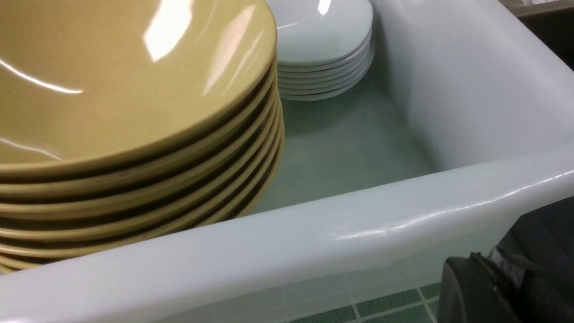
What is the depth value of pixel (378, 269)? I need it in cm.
The depth is 29.3 cm.
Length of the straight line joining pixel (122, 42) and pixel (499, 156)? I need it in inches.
Best guess: 10.7 in.
